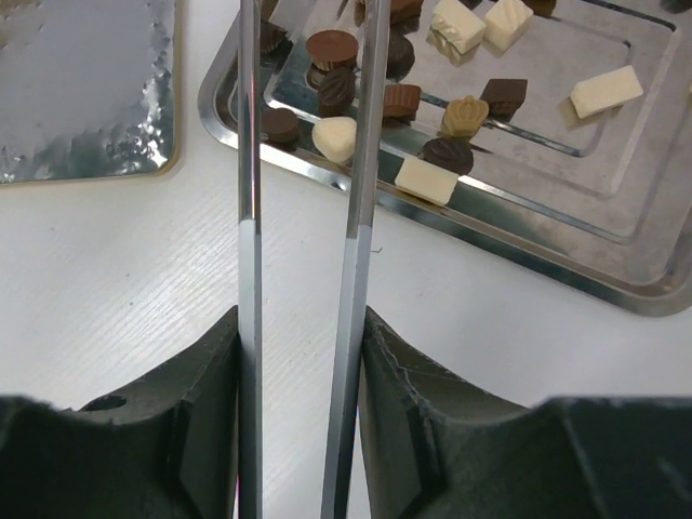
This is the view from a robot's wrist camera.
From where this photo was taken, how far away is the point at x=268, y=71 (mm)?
335 millimeters
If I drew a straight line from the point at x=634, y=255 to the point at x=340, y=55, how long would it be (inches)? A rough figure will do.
9 inches
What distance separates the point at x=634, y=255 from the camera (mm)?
306 millimeters
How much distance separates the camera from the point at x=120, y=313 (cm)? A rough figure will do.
31 centimeters
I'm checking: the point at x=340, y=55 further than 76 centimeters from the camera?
No
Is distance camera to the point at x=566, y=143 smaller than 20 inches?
Yes
